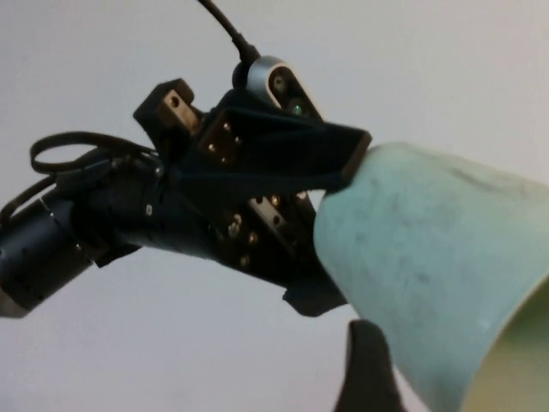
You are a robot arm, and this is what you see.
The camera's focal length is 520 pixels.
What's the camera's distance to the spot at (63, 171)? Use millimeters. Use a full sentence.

The camera is separated from the spot at (63, 171) by 331 mm.

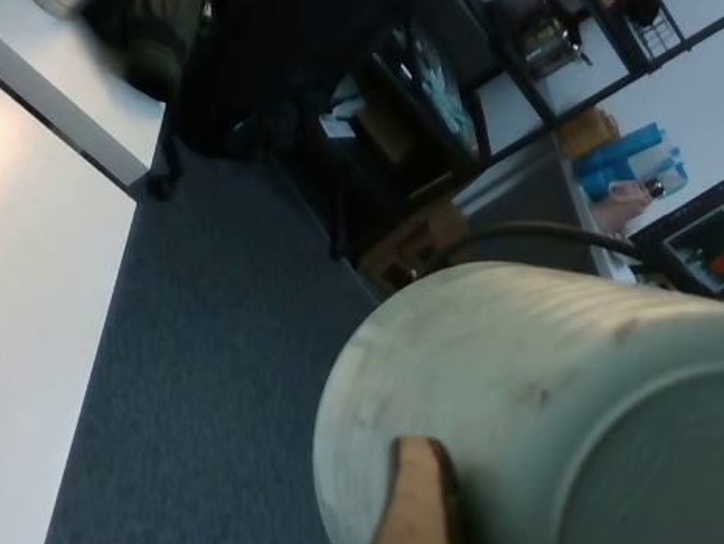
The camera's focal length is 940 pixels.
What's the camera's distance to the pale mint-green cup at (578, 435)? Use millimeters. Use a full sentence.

The camera is separated from the pale mint-green cup at (578, 435) by 99 mm.

